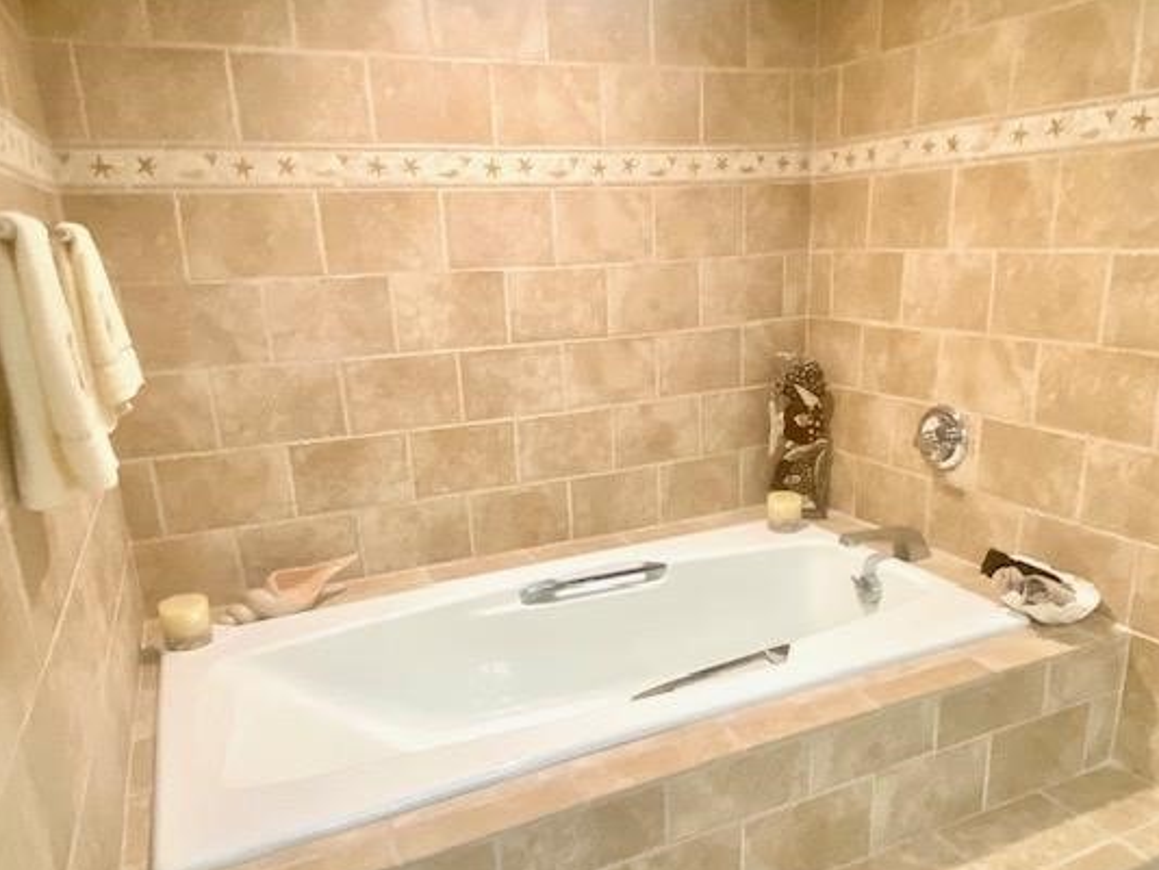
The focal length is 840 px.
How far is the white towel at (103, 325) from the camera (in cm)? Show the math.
Edge pixels: (65, 221), (128, 411)
Physical size ≈ 25.1 cm
Size in the image = √((128 − 65)² + (411 − 221)²) = 200 px
Depth = focal length × physical size ÷ size in the image = 840 × 25.1 ÷ 200 = 105.4 cm
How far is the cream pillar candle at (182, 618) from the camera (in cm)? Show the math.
Edge pixels: (185, 593), (185, 650)
Physical size ≈ 12.2 cm
Size in the image = 650 − 593 = 57 px
Depth = focal length × physical size ÷ size in the image = 840 × 12.2 ÷ 57 = 179.8 cm
